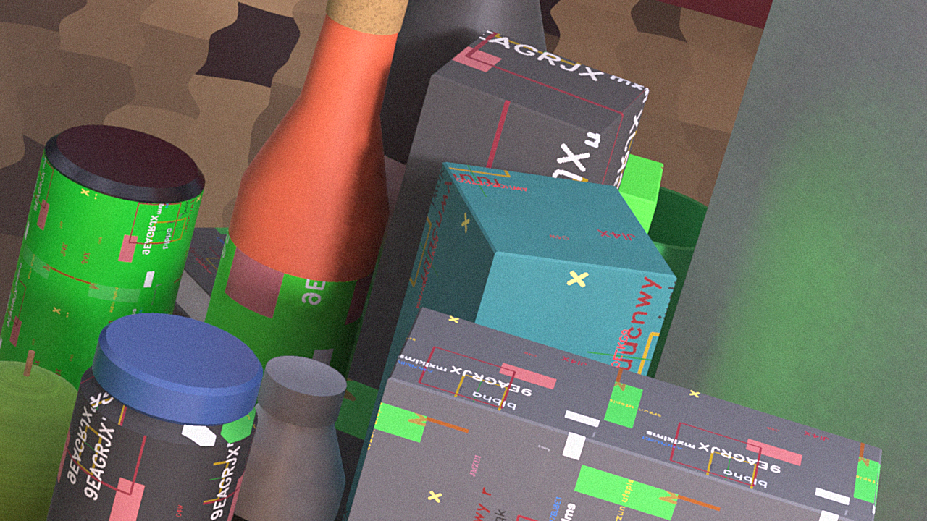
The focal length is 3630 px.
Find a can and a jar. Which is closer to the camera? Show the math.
Can: pixel (98, 243), depth: about 143.6 cm
Jar: pixel (159, 424), depth: about 123.6 cm
Depths: 123.6 < 143.6
Answer: jar
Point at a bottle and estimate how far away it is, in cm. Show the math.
Pixel: (295, 445)
Edges: (254, 436), (340, 453)
Apparent span = sqrt((340 - 254)^2 + (453 - 436)^2) = 88 px
True span: about 3.3 cm
Distance = focal length * true span / apparent span = 3630 * 3.3 / 88 = 136.1 cm
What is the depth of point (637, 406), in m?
1.200
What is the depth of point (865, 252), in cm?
139.4
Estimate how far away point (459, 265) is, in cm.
128.8
